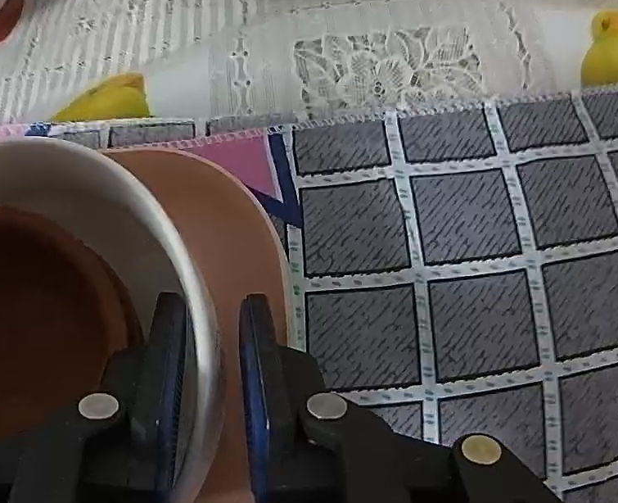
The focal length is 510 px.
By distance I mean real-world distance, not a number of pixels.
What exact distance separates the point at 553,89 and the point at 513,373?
0.115 meters

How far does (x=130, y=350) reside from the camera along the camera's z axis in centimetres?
9.5

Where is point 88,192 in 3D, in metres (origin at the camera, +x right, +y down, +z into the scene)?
(-0.055, -0.014, 0.118)

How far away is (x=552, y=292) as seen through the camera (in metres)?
0.162

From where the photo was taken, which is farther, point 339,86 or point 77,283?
point 339,86

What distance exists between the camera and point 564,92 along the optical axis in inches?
7.33

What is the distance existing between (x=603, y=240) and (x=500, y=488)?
0.132 m

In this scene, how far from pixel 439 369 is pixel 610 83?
0.142 metres

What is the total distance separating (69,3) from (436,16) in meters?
0.205

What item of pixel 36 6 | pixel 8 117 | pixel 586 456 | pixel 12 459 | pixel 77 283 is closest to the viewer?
pixel 12 459

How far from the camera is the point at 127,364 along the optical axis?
9.1 cm

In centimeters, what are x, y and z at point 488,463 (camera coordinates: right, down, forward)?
(3.0, 3.4, 7.2)

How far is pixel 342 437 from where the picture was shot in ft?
0.253

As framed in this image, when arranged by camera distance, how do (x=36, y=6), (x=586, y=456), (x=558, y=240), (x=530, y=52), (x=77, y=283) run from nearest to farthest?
(x=77, y=283), (x=586, y=456), (x=558, y=240), (x=530, y=52), (x=36, y=6)

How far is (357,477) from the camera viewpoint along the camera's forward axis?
0.069 m

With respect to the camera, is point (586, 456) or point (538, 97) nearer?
point (586, 456)

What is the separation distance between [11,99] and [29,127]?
4.4 cm

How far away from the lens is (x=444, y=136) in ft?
0.610

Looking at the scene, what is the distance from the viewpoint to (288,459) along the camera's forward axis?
7.6cm

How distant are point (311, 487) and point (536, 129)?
0.538 feet

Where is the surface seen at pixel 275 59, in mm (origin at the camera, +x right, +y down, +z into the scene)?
(-13, -80, 201)

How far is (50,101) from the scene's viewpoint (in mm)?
216

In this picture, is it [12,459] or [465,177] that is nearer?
[12,459]
